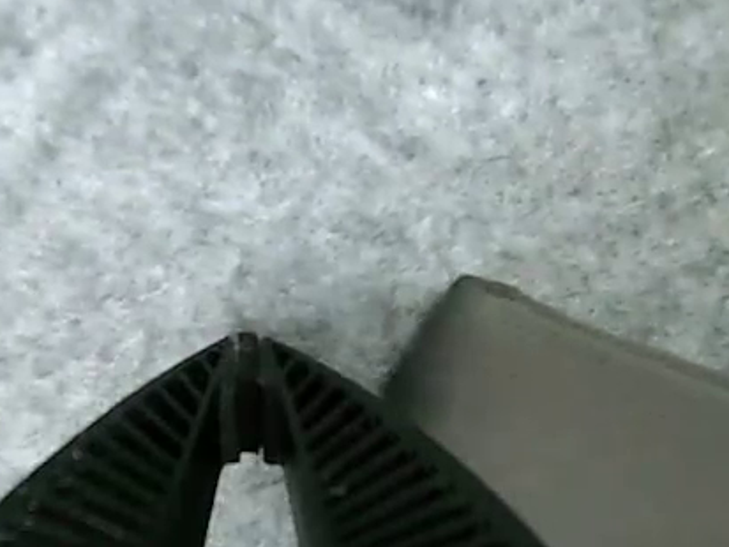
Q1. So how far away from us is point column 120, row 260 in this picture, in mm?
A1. Roughly 129 mm.

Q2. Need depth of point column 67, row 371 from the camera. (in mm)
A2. Point column 67, row 371 sits about 134 mm away.

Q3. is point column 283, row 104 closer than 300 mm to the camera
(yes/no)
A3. Yes

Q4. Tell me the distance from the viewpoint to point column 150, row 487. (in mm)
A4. 96 mm.

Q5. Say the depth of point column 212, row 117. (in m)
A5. Looks like 0.123 m.

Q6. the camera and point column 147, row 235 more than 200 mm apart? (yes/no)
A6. No

